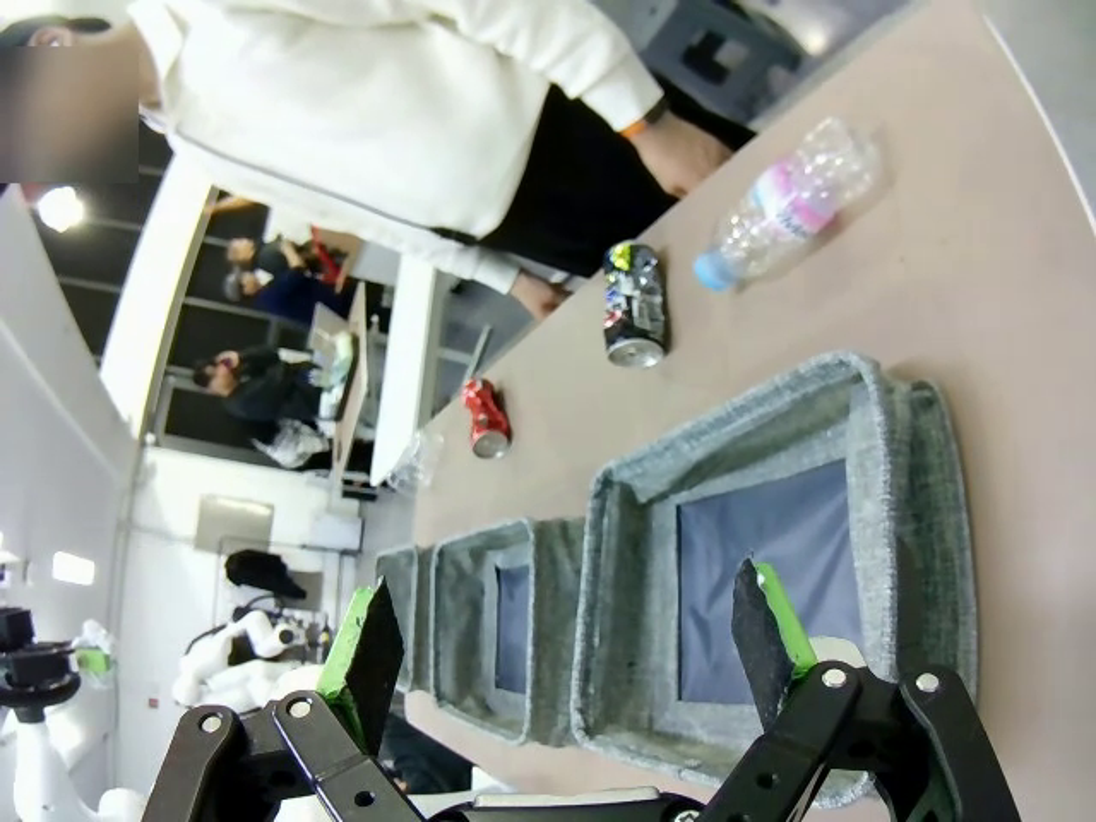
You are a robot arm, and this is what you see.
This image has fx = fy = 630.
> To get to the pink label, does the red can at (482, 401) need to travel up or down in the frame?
up
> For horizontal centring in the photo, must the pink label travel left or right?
left
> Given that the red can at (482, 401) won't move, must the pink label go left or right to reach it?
left
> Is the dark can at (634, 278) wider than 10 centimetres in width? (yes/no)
no
